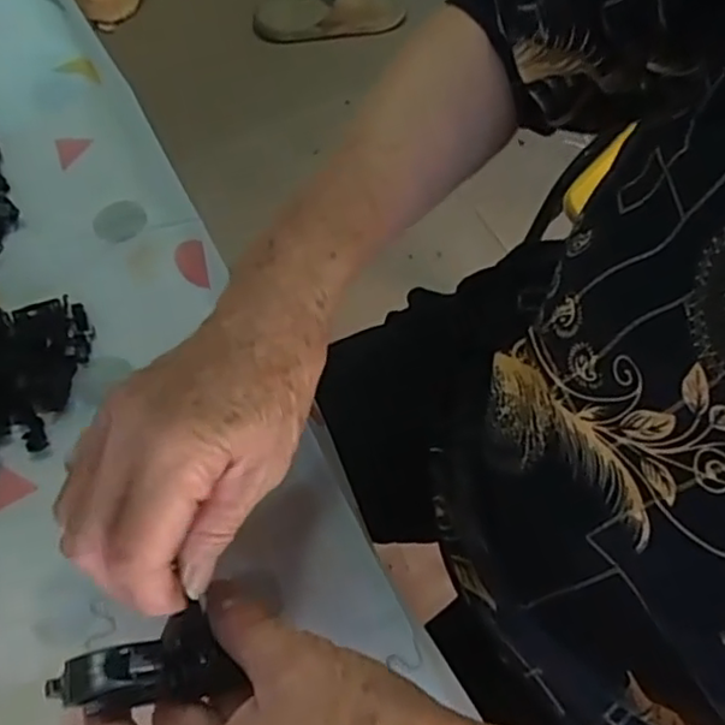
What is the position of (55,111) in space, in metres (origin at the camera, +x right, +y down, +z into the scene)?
(-0.206, -0.170, 0.480)

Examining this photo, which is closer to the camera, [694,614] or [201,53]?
[694,614]

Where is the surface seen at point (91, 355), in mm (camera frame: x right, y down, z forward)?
(-153, -5, 413)

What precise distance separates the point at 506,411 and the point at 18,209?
320mm

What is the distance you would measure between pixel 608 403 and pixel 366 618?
6.11 inches

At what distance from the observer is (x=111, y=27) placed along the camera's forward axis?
4.243ft

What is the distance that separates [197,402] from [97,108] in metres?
0.310

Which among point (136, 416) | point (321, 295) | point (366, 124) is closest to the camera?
point (136, 416)

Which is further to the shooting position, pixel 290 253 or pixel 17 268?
pixel 17 268

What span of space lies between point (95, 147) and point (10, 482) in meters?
0.220

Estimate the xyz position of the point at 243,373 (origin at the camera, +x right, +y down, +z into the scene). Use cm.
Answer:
(-4.6, 0.3, 28.1)

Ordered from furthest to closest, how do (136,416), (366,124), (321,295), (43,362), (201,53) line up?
(201,53), (43,362), (366,124), (321,295), (136,416)

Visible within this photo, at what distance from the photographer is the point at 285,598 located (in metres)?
0.359

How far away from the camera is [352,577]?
0.365 m

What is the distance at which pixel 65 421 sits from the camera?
39.8 centimetres

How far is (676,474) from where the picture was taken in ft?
0.922

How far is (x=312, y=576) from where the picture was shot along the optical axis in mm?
365

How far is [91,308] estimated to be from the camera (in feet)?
1.378

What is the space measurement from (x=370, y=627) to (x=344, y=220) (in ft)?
0.632

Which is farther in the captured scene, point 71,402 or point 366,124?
point 71,402

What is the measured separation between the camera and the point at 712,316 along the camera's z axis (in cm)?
24.9

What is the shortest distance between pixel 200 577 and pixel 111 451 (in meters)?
0.063

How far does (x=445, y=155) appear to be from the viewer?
13.93 inches
